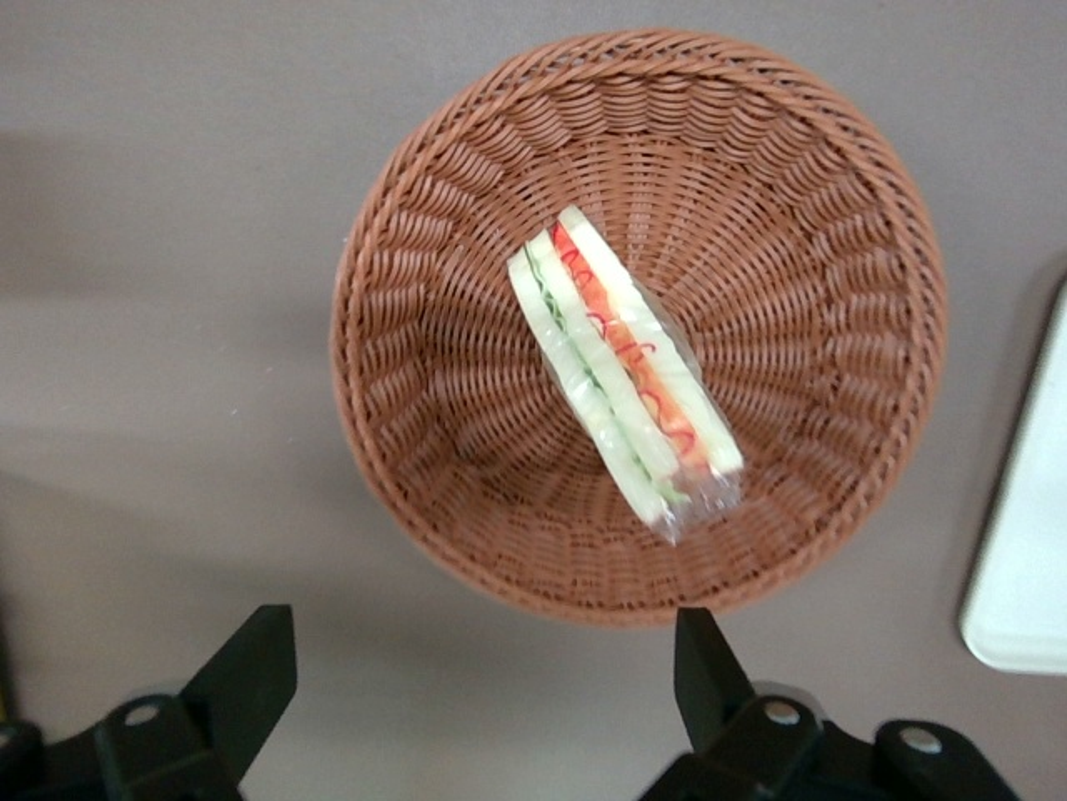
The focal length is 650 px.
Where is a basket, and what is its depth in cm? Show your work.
Location: (434, 251)
Opposite edges: (332, 327), (946, 327)
Apparent span = 946 - 332 = 614 px
Actual span: about 28.7 cm
Depth = focal length * actual span / apparent span = 650 * 28.7 / 614 = 30.4 cm
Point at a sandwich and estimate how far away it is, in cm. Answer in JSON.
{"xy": [621, 371], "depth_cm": 27.0}
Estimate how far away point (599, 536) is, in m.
0.385
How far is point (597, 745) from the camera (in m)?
0.452
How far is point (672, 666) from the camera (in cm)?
43.0
